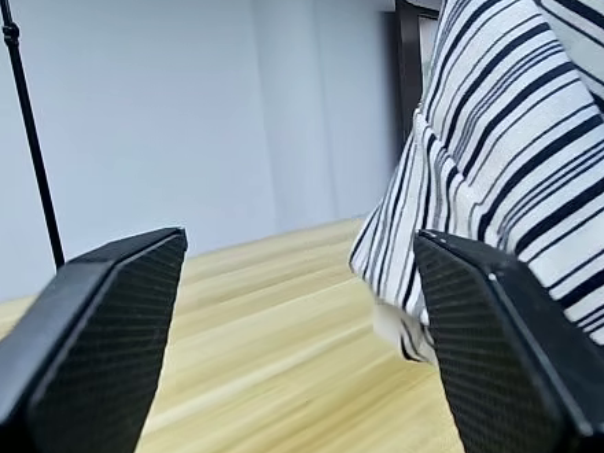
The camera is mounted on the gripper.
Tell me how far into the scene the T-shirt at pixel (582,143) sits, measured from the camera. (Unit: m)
about 0.108m
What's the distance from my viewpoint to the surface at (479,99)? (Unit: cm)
about 12.6cm
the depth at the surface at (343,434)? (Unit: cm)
about 29.0cm
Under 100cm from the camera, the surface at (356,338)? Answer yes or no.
yes
